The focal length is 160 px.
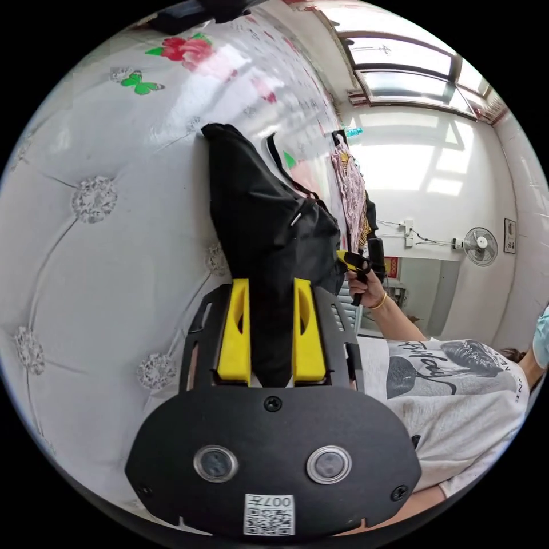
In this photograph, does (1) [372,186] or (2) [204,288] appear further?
(1) [372,186]

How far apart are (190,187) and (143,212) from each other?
64 mm

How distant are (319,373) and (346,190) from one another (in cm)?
130.4

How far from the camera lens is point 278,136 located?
294mm

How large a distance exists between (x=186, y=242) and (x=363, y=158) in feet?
9.711

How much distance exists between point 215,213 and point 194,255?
58mm

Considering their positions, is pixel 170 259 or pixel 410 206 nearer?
pixel 170 259

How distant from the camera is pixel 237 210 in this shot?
17.2cm

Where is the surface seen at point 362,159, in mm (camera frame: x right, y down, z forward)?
(1389, -1897, 1916)

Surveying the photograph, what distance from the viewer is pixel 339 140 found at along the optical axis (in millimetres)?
1005

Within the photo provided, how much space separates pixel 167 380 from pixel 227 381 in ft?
0.480

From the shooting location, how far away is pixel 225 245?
0.627 feet

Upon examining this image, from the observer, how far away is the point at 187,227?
16.0 centimetres

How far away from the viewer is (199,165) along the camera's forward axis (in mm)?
159

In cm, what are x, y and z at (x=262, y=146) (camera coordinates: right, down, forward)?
(-2.6, -25.7, 25.2)

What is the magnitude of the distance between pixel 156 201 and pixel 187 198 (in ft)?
0.123

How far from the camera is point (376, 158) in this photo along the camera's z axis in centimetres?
180.6

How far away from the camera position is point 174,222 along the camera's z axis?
145 millimetres

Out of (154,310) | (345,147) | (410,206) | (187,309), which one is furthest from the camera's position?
(410,206)

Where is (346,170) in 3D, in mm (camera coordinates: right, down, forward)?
(552, -839, 1009)

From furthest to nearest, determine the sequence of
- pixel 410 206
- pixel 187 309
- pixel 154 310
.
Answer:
pixel 410 206, pixel 187 309, pixel 154 310

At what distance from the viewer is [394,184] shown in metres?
1.834

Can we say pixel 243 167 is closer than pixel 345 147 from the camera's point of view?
Yes
